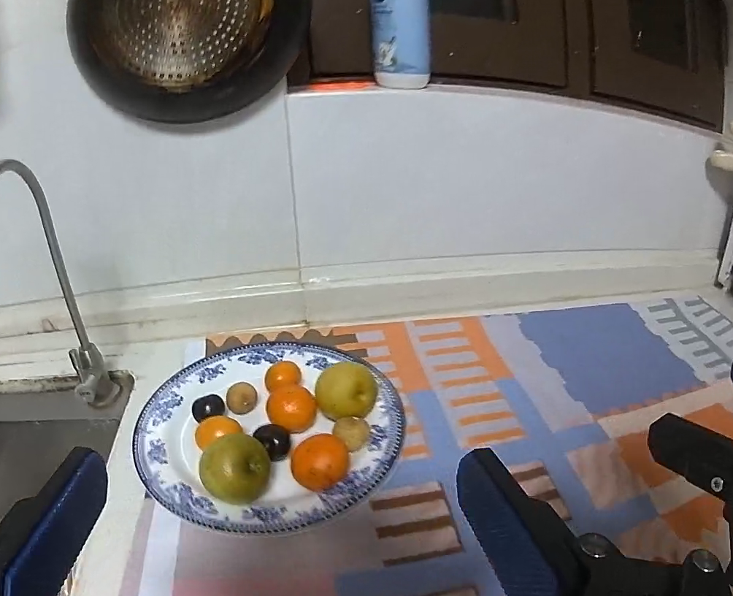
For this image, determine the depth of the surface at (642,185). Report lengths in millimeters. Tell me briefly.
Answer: That's 520 millimetres.
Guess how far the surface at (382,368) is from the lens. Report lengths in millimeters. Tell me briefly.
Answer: Roughly 424 millimetres from the viewpoint.
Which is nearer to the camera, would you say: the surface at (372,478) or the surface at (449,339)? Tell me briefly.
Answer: The surface at (372,478).
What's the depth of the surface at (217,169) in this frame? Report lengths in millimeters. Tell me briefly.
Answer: It's roughly 411 millimetres from the lens.
